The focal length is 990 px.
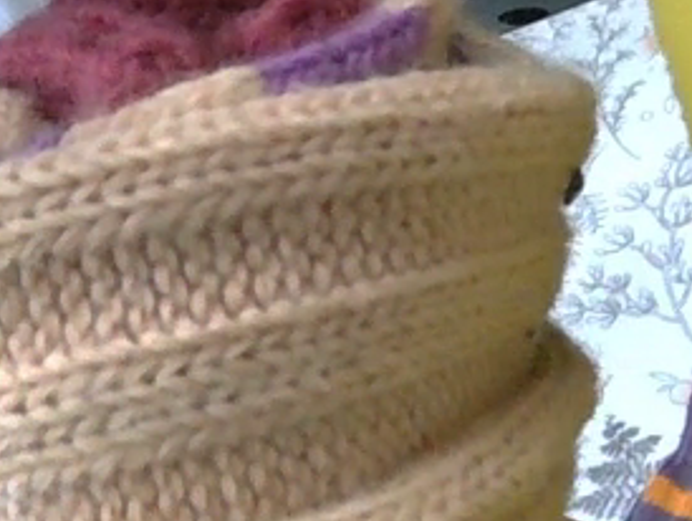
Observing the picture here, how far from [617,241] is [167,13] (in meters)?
0.402

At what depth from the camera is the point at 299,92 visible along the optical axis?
0.165 ft

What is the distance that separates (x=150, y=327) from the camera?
51 mm

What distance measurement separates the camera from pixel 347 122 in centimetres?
5.0

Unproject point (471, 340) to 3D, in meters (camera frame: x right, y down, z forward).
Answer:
(0.007, 0.005, 0.060)

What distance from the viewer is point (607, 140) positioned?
18.86 inches

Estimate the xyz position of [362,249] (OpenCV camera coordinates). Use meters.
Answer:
(0.001, -0.001, 0.053)

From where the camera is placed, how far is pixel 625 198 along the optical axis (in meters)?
0.452

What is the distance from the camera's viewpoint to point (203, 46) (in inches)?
2.19

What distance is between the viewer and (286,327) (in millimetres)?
52

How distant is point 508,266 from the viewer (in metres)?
0.061

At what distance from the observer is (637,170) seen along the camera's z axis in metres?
0.459

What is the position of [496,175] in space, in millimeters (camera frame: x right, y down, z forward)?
(8, -5, 57)

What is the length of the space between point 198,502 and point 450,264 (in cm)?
1.9

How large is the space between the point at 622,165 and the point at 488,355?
1.385 ft

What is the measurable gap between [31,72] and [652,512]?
34.2 cm
